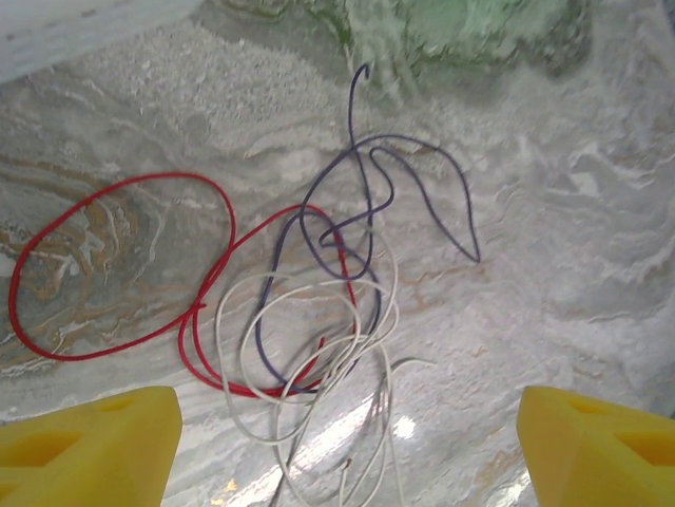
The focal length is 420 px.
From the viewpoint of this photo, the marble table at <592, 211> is 0.31 meters away.
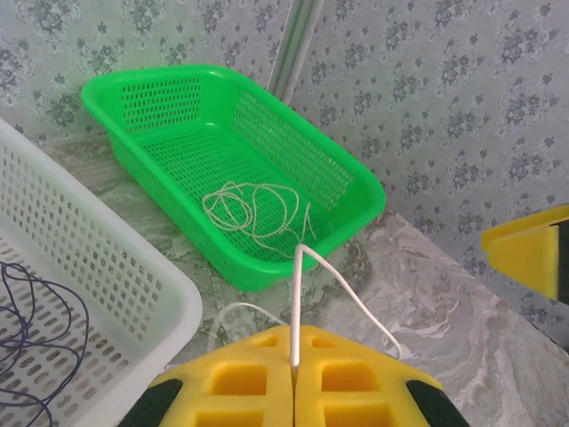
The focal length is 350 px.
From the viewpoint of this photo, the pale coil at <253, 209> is 0.50 meters away.
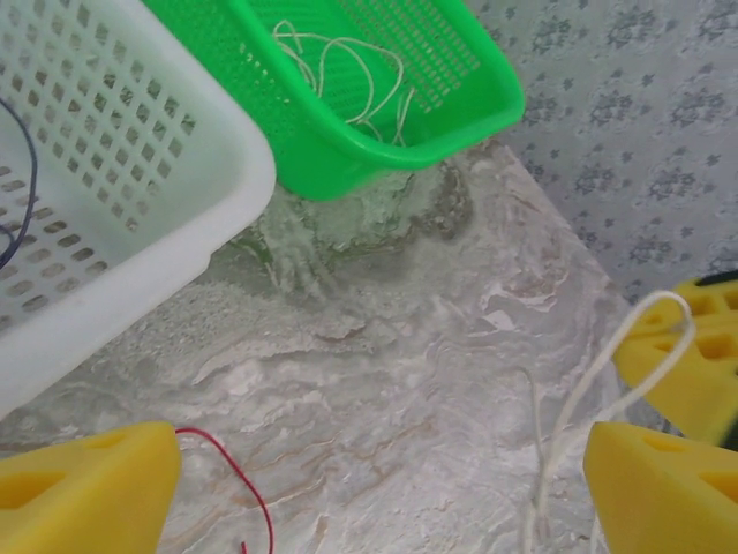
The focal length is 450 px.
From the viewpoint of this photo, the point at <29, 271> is 0.21 meters away.
